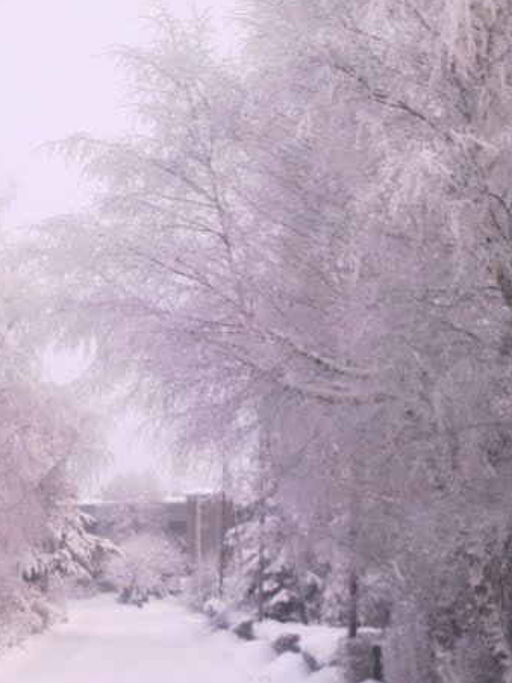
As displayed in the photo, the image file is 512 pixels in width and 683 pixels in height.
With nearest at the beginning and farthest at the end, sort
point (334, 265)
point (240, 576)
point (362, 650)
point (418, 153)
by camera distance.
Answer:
point (418, 153) < point (334, 265) < point (362, 650) < point (240, 576)

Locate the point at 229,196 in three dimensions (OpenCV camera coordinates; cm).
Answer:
(-28, -144, 1141)

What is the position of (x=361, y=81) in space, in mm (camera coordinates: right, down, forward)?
(826, -2059, 9310)

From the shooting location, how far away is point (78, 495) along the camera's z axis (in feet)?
91.6

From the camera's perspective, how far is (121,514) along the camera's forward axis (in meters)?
74.8

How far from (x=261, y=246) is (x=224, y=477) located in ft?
9.49

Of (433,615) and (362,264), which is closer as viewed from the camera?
(362,264)

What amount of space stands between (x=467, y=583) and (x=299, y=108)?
4.99 meters

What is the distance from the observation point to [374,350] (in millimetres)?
9386

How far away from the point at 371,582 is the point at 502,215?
6.85m

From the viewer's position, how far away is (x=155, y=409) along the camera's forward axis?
1168cm

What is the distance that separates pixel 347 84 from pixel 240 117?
2.03 meters

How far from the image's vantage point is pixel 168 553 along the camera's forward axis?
2644 inches

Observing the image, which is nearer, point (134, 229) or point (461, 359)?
point (461, 359)

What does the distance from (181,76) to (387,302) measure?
383cm

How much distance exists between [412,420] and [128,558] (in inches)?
2242

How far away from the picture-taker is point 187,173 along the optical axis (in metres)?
11.3

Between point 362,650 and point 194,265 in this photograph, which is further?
point 362,650

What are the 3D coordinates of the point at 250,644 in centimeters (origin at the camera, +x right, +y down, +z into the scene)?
(-9, 714, 2530)

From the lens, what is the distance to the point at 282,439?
37.9ft

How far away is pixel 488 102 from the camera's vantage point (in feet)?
29.0

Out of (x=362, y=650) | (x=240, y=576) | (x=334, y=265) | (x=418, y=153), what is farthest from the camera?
(x=240, y=576)

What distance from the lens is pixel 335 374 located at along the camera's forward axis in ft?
34.7
